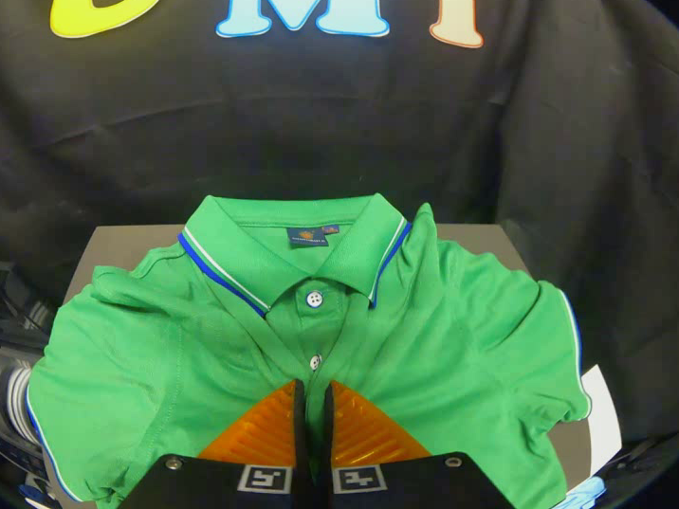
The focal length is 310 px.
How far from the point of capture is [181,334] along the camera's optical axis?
0.167 m

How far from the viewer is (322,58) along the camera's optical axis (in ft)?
1.723

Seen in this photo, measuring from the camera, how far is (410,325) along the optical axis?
0.187 meters

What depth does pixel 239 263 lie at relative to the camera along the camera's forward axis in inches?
8.10

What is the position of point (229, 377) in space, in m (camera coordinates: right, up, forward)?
(-0.061, -0.079, 0.153)

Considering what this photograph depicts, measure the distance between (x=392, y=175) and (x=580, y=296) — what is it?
667mm

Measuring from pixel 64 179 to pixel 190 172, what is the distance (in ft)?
1.114

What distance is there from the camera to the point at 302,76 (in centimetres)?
55.2

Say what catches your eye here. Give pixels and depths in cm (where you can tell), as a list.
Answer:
- white sheet (602,419)
- green polo shirt (313,329): 18.1 cm

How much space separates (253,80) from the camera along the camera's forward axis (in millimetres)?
537

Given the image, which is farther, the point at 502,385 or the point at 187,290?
the point at 187,290

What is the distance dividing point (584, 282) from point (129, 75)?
1238mm

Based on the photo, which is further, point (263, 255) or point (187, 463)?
point (263, 255)

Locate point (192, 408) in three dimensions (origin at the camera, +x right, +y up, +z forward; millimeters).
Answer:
(-78, -95, 134)

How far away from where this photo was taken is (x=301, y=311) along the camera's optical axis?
7.49 inches

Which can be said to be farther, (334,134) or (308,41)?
(334,134)

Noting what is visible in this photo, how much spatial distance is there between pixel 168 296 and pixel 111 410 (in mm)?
95

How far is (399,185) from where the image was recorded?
83.8cm
